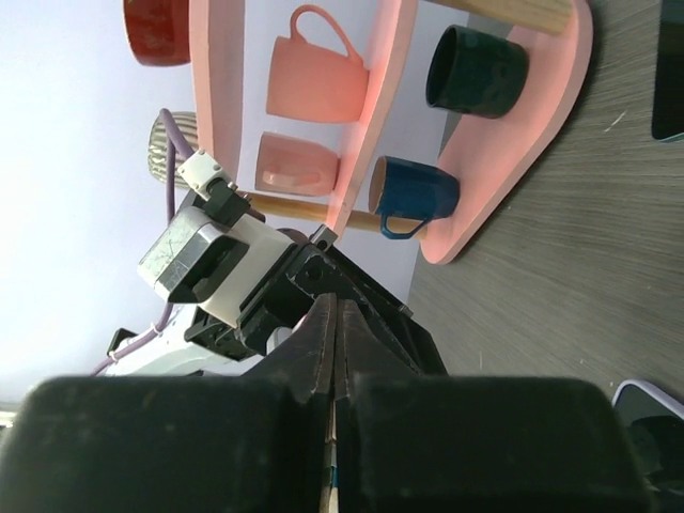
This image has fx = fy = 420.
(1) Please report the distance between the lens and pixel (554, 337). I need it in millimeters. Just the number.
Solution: 382
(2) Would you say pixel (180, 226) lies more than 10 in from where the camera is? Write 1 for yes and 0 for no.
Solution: 0
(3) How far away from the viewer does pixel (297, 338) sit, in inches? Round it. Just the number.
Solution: 4
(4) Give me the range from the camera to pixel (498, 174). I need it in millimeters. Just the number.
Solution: 477
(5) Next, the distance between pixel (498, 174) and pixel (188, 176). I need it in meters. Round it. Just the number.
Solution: 0.37
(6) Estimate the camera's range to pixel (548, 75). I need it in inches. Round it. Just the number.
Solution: 16
